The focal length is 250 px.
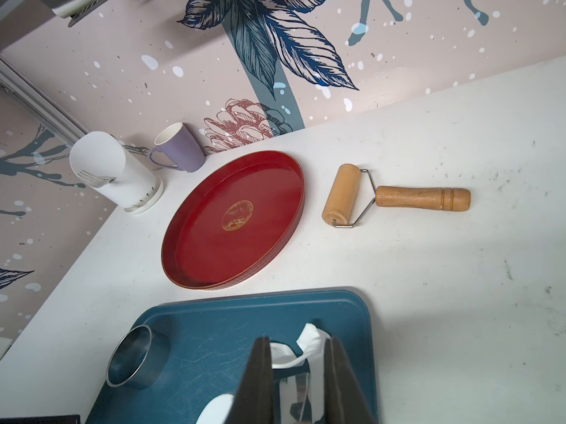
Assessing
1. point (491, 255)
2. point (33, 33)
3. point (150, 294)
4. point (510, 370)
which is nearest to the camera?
point (510, 370)

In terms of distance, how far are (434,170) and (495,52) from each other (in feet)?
0.89

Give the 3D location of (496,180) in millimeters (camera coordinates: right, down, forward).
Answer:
(286, -40, 300)

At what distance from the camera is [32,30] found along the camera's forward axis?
59.2 cm

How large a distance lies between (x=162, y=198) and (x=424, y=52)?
68.6 centimetres

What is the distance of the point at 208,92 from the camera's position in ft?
2.00

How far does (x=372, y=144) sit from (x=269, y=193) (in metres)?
0.22

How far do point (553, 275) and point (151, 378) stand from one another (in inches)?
19.06

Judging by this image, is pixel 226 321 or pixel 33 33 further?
pixel 33 33

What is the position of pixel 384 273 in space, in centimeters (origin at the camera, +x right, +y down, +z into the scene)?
(12.9, 7.2, 29.8)

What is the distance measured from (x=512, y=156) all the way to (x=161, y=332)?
0.55 m

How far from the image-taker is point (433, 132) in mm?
399

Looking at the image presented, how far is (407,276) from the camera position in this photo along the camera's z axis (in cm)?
28.3

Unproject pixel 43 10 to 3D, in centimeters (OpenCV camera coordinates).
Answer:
(-48.4, -38.4, 55.6)

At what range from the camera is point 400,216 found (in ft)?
1.10

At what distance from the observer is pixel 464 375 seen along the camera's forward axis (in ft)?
0.69

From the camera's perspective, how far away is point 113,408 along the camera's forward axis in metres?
0.36

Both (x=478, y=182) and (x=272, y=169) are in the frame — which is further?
(x=272, y=169)

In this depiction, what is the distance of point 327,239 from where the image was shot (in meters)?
0.37

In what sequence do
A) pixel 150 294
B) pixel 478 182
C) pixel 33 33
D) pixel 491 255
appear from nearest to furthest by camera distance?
pixel 491 255
pixel 478 182
pixel 150 294
pixel 33 33

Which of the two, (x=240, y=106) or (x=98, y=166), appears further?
(x=98, y=166)

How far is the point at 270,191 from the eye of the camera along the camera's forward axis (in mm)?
496

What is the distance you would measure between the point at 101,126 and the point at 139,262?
0.44 meters
